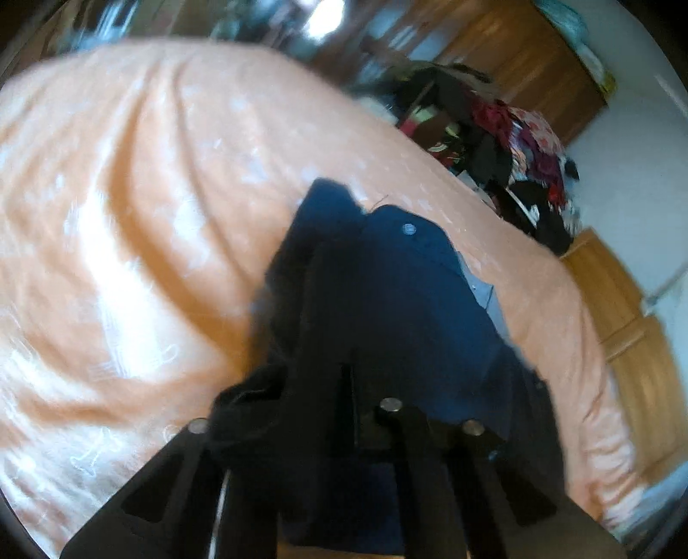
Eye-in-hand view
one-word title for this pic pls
Laundry
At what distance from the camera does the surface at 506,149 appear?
About 1.214 meters from the camera.
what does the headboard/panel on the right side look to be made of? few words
Brown wood, by the look
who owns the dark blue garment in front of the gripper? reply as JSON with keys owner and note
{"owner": null, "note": "can't tell who owns it from the photo"}
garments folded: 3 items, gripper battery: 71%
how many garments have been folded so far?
3 items have been folded so far.
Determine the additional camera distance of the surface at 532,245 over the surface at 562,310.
I'd say 0.336 meters.
